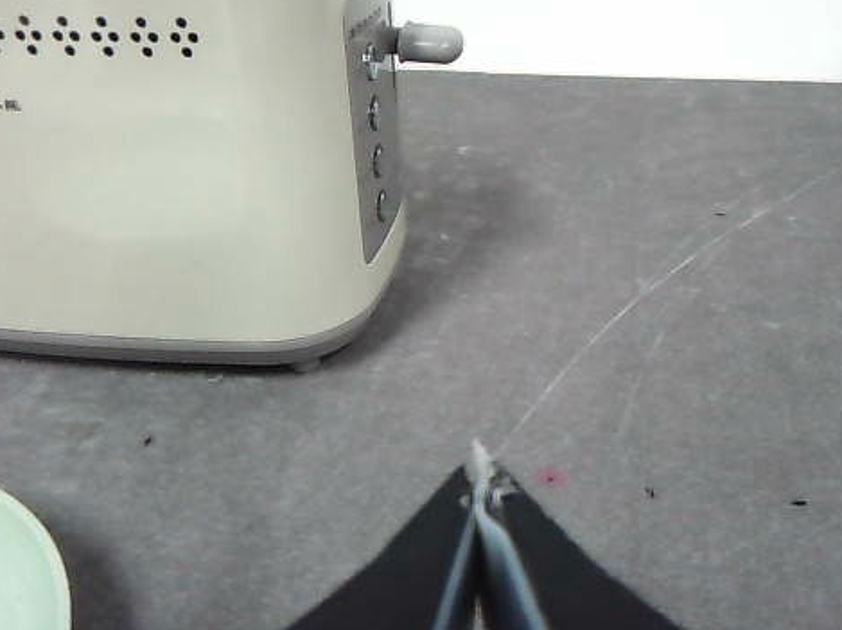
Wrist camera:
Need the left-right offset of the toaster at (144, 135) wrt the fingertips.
11.9 cm to the left
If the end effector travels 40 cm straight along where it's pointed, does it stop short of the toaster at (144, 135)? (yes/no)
no
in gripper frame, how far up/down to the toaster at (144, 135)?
3.2 cm up
